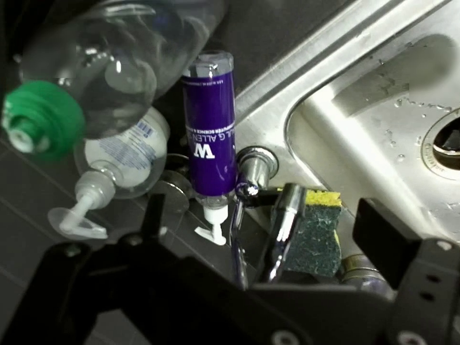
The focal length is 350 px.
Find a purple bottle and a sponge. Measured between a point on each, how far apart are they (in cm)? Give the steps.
Purple bottle: pixel (208, 74), depth: about 29.3 cm
Sponge: pixel (314, 252), depth: about 40.2 cm
Difference in the image plane: about 21.3 cm
Depth difference = 40.2 - 29.3 = 10.9 cm
Straight-line distance = sqrt(difference in the image plane^2 + depth difference^2) = sqrt(21.3^2 + 10.9^2) = 23.9 cm
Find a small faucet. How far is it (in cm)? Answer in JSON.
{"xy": [257, 161], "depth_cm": 37.2}
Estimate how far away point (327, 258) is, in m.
0.402
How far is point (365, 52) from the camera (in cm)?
29.0
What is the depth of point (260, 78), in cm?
32.6
